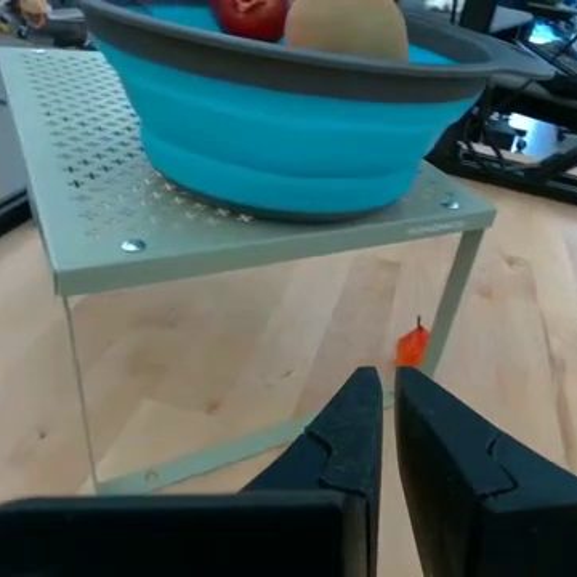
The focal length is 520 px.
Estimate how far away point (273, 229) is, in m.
0.235
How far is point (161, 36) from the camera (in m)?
0.171
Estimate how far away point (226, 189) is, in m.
0.223
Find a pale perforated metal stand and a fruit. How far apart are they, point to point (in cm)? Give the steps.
Pale perforated metal stand: at (133, 234), depth: about 21.4 cm
Fruit: at (348, 26), depth: about 21.0 cm
Gap in the image plane: about 12.2 cm
Depth gap = 21.4 - 21.0 = 0.4 cm
Total distance = sqrt(gap in the image plane^2 + depth gap^2) = sqrt(12.2^2 + 0.4^2) = 12.2 cm
